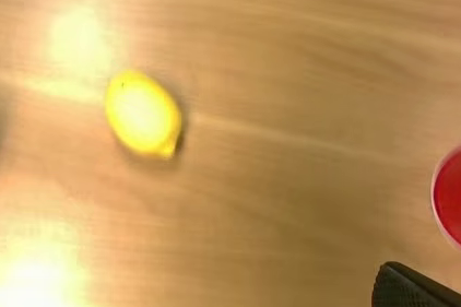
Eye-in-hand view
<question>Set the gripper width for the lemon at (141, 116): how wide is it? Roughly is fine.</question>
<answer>The lemon at (141, 116) measures 0.07 m across.</answer>
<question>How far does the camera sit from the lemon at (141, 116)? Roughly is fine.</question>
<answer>The camera sees the lemon at (141, 116) at a depth of 0.30 m.</answer>
